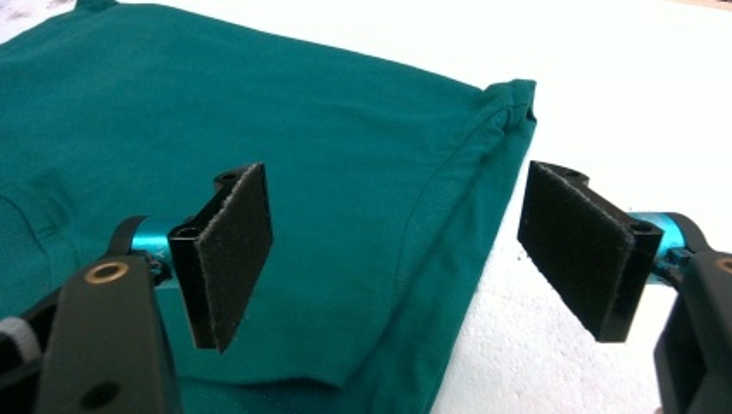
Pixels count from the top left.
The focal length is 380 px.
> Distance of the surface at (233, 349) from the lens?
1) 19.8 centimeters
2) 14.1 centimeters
2) 14.1 centimeters
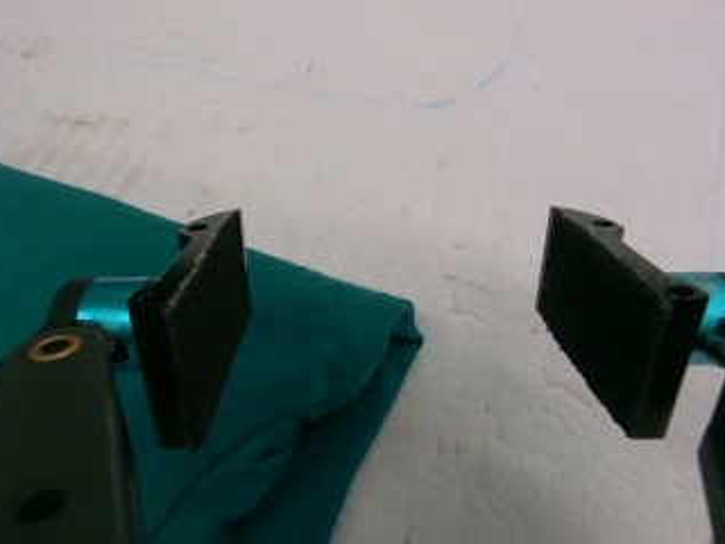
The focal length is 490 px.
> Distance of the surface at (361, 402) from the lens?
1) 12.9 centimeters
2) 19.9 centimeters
1) 12.9 centimeters
